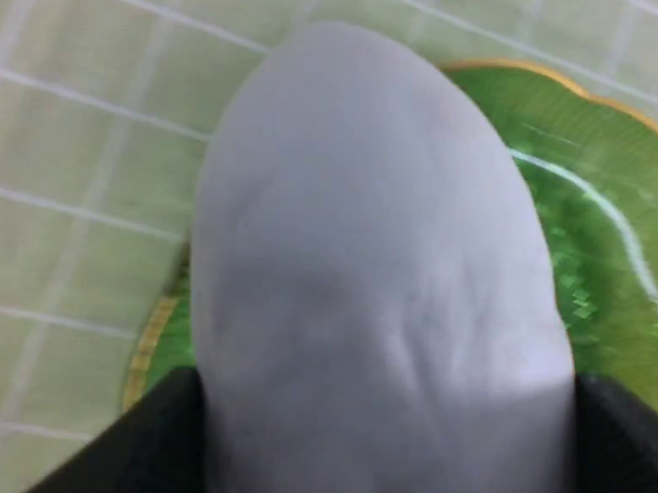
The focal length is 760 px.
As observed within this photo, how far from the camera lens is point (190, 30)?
0.29 metres

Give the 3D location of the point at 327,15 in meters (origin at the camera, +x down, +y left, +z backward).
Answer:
(-0.093, 0.001, -0.307)

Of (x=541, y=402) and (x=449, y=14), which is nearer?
(x=541, y=402)

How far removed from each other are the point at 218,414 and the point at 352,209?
34mm

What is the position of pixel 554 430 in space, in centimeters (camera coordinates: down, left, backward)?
(2.4, -2.9, -9.7)

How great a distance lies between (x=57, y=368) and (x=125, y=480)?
0.21 meters

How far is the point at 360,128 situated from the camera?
9.6 centimetres

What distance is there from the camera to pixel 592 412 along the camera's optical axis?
0.10m

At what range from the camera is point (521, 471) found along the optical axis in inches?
3.58

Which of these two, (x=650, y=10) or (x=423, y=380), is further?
(x=650, y=10)

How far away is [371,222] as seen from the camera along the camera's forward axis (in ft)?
0.30

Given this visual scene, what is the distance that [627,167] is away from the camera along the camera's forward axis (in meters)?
0.31

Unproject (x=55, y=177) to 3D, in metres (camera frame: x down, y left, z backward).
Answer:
(-0.025, 0.098, -0.281)

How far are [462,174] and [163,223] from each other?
0.702 feet

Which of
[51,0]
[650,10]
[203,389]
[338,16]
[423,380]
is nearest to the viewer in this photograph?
[423,380]

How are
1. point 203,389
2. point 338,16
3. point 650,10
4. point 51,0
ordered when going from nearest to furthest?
1. point 203,389
2. point 51,0
3. point 338,16
4. point 650,10

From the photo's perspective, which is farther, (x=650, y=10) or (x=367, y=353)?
(x=650, y=10)

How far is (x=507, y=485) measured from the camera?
9.0 centimetres

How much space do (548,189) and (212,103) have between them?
144 millimetres

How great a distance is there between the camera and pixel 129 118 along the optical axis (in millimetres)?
288

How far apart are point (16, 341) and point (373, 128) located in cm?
22.3

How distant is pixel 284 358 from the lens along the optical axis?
0.09 meters

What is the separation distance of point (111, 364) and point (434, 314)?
8.85 inches
